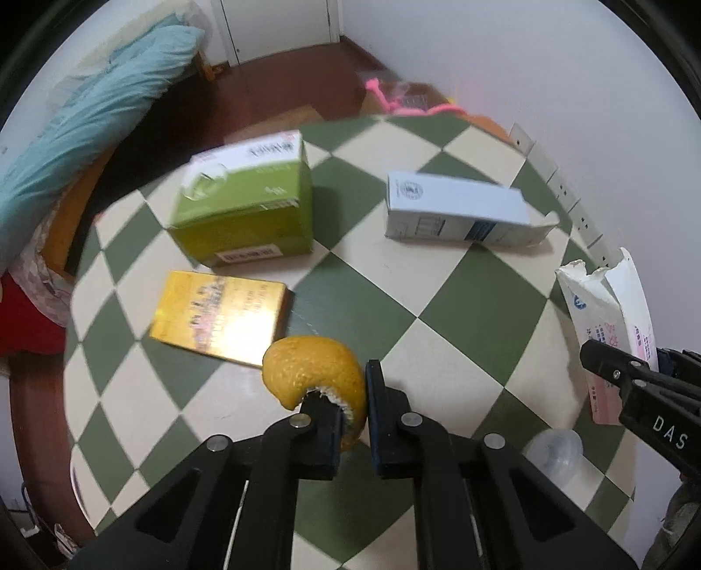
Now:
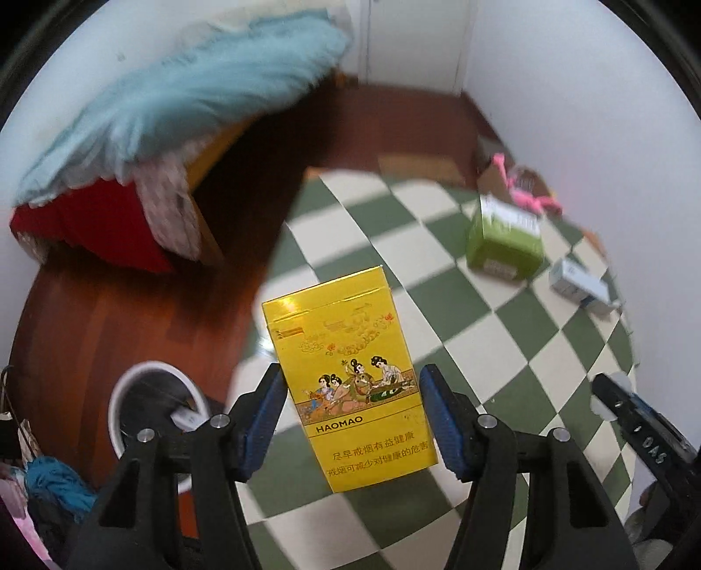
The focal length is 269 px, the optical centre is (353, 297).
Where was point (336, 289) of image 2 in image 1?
moved
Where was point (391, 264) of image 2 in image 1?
[129, 308]
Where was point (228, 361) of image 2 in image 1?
hidden
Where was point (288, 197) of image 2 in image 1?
hidden
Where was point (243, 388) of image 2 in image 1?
[79, 475]
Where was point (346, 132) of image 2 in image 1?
[216, 123]
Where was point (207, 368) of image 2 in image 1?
hidden
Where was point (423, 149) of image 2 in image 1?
[299, 107]
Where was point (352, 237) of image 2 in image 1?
[104, 289]
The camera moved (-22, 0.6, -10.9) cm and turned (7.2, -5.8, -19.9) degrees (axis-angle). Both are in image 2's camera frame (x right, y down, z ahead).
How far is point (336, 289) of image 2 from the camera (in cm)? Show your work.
Match in image 1: it moved, so can't triangulate
Estimated depth ≈ 12.0 cm
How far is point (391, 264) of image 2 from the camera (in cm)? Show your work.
Match in image 1: (129, 308)
Lens distortion: too large to triangulate
Estimated depth ≈ 30.7 cm
